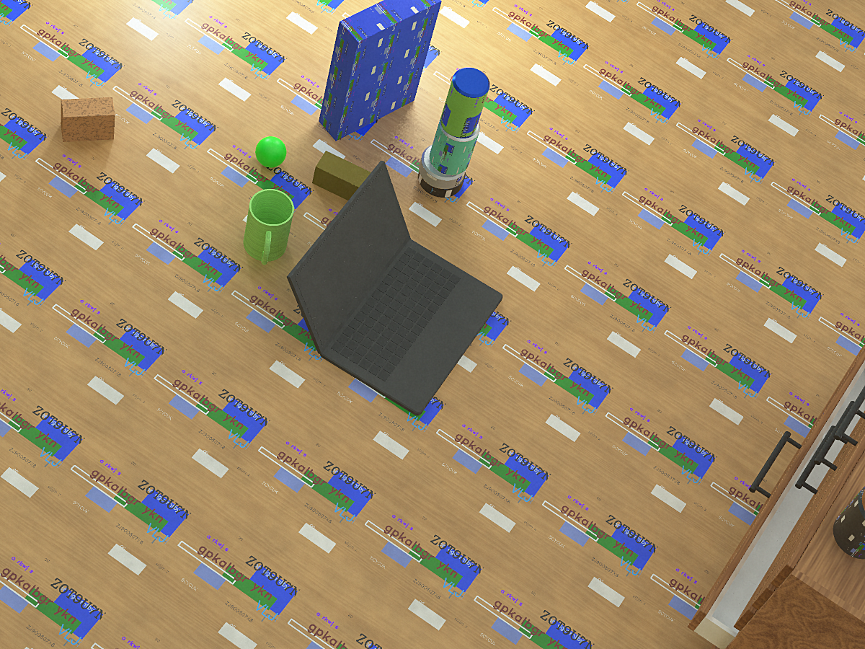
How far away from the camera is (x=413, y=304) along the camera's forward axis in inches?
125.56

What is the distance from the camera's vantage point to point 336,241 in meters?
3.07

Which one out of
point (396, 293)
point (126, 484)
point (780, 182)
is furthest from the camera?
point (780, 182)

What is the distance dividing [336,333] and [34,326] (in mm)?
512

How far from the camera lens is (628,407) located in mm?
3175

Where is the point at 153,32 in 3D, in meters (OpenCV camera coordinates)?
(-0.527, -0.553, 3.417)

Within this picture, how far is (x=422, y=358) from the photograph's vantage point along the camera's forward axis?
10.292 ft

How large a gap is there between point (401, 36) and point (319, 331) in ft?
1.82

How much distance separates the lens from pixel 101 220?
317.8 cm

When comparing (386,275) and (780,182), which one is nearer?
(386,275)

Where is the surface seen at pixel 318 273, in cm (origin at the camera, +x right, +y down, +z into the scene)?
(-19.3, -8.6, 304.4)

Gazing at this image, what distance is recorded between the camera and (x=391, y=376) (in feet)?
10.19

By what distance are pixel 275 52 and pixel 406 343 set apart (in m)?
0.68

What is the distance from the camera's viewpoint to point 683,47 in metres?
3.64

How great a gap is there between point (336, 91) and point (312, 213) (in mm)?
225

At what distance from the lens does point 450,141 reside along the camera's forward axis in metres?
3.19

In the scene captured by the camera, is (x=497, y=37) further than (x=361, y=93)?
Yes
